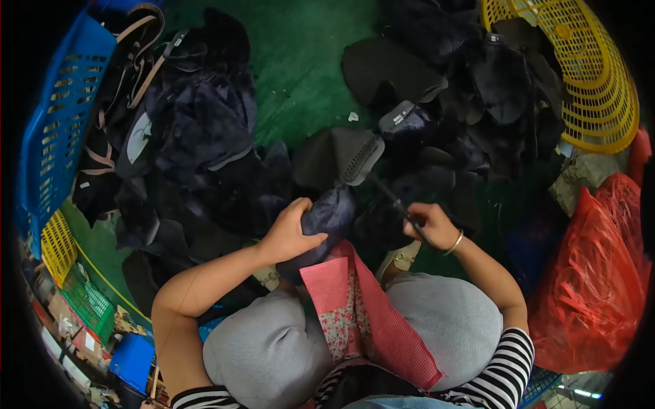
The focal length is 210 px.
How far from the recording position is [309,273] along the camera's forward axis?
0.334 metres

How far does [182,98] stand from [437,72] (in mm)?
480

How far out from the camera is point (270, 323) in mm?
225

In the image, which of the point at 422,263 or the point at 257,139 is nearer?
the point at 257,139

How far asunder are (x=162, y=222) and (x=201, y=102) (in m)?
0.395

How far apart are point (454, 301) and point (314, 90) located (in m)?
0.441

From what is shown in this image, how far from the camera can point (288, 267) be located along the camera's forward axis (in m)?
0.352

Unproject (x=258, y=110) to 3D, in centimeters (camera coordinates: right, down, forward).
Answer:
(-16.8, -21.0, 39.4)

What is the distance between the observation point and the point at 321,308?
29.8cm

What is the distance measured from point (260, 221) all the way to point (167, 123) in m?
0.273

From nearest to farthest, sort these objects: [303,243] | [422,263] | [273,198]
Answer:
1. [303,243]
2. [273,198]
3. [422,263]

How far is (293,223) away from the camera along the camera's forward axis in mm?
301

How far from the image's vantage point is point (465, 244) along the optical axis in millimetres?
309

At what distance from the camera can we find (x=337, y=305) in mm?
312

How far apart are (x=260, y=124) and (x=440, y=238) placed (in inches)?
16.49

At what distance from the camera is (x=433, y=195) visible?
1.696 ft

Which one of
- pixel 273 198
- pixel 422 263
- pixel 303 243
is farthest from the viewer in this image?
pixel 422 263

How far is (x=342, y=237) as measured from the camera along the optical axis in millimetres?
410

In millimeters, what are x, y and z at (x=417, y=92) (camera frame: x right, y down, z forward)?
(149, -216, 327)

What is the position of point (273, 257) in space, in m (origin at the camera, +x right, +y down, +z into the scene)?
(-0.090, 0.069, 0.281)

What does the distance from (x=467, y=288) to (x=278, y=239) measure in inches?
10.37

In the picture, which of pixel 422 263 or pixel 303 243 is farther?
pixel 422 263
